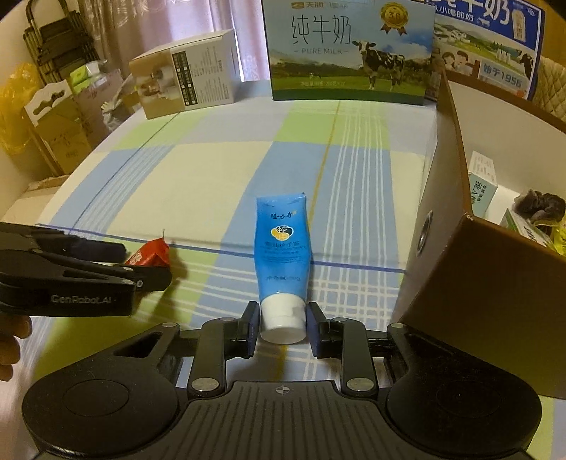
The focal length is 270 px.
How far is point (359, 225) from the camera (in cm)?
22.3
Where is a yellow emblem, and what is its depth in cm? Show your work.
Pixel: (282, 233)
Edges: (270, 233), (292, 233)
Span in pixels = 292 - 270 = 22 px
Physical span ≈ 1.5 cm
Distance = focal length × physical span / span in pixels = 270 × 1.5 / 22 = 18.4 cm
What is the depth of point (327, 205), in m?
0.241
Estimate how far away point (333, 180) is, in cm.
26.3
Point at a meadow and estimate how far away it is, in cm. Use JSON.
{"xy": [330, 85], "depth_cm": 38.2}
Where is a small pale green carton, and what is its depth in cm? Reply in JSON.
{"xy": [483, 188], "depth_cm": 14.5}
